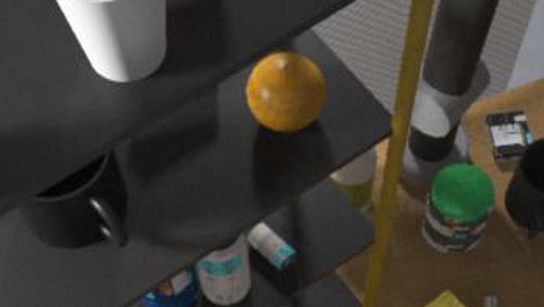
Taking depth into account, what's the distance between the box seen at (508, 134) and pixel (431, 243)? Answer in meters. 0.2
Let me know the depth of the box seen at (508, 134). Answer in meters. 1.4
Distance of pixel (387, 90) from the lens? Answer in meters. 2.0
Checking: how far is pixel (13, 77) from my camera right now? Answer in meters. 0.6
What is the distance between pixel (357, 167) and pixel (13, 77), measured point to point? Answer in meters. 0.7
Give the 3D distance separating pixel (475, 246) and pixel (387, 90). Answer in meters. 0.8
